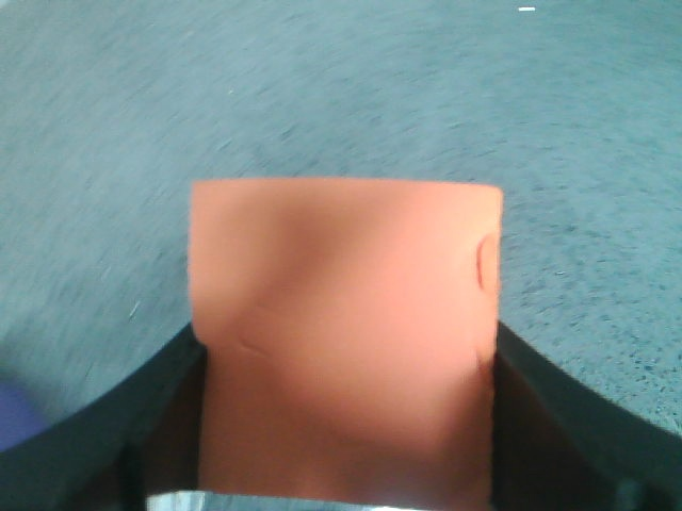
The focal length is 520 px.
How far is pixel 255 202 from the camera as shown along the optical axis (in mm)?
97

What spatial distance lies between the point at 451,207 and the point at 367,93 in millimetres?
222

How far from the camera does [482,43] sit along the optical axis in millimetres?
316

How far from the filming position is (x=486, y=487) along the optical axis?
0.10 meters

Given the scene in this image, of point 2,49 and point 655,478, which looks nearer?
point 655,478

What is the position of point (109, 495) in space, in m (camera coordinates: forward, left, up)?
(0.065, 0.029, -0.033)

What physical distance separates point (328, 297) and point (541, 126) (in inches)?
9.79

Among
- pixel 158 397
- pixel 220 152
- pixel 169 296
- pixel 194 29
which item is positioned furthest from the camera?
pixel 194 29

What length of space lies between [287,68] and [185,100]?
61 mm

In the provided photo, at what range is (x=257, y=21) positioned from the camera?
1.036 feet

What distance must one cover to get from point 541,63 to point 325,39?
130 millimetres

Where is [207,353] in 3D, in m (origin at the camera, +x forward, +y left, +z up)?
(0.098, 0.025, -0.023)

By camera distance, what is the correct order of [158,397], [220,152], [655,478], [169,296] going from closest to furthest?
[655,478] → [158,397] → [169,296] → [220,152]

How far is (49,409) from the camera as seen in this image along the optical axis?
0.26 metres

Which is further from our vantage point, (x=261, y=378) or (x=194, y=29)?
(x=194, y=29)

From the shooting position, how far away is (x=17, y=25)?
311 mm

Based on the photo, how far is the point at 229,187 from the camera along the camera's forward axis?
0.10 metres

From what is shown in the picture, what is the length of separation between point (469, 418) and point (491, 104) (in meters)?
0.24

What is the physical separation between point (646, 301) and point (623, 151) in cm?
8.5

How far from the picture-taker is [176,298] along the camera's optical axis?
27.1cm

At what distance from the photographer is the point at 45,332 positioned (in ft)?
0.87

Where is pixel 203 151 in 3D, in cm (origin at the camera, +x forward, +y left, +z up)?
(29.3, 7.8, 4.5)

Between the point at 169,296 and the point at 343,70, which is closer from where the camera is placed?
the point at 169,296
